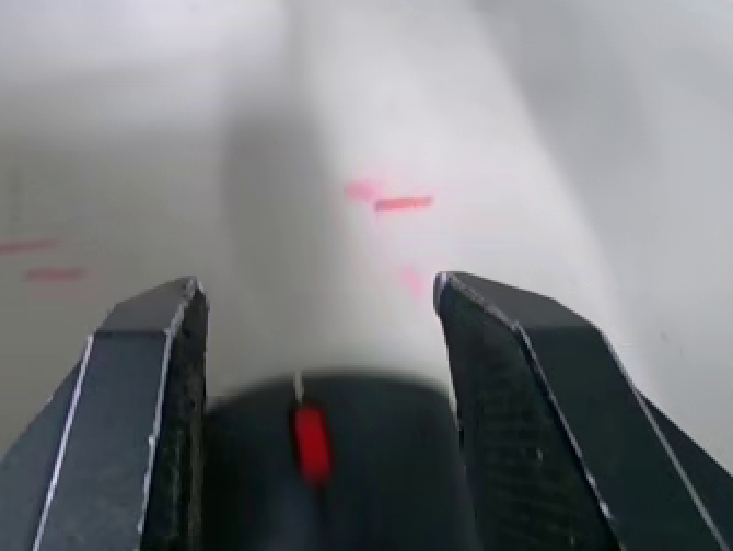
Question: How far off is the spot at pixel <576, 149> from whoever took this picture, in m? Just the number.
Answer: 0.224

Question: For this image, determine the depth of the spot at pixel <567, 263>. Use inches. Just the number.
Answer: 7.9

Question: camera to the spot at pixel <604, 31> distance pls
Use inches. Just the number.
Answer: 9.9

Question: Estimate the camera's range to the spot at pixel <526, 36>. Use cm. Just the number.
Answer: 25.2

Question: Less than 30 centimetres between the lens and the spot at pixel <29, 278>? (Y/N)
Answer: Y.

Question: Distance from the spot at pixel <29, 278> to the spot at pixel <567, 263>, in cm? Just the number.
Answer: 12.6

